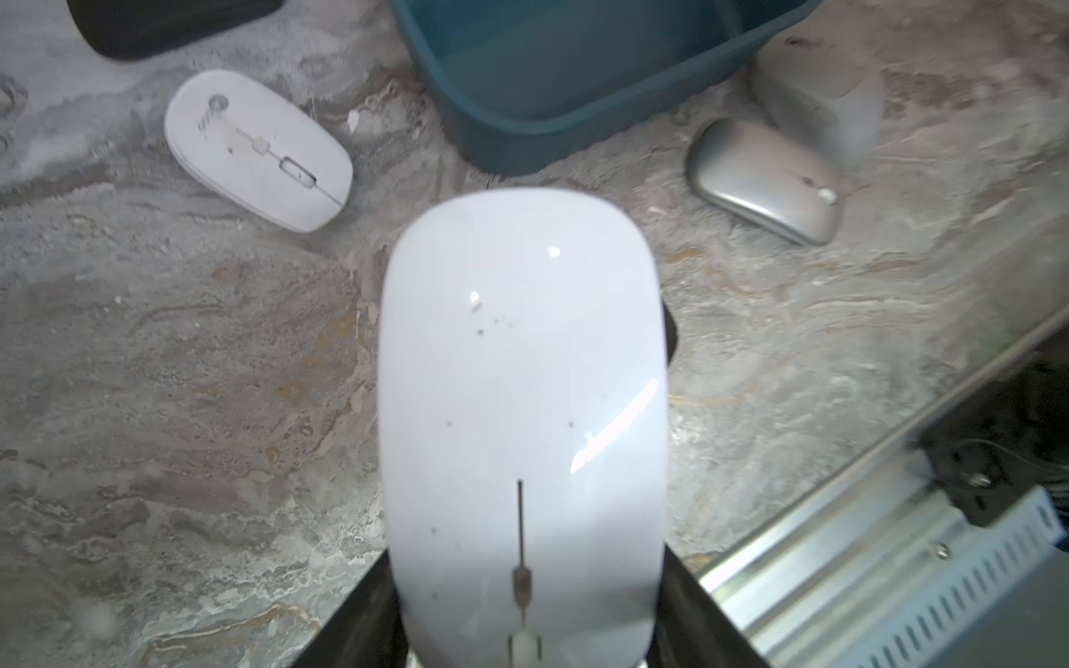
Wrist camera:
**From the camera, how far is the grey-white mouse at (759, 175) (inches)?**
9.8 in.

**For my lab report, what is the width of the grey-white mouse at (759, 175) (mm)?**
64 mm.

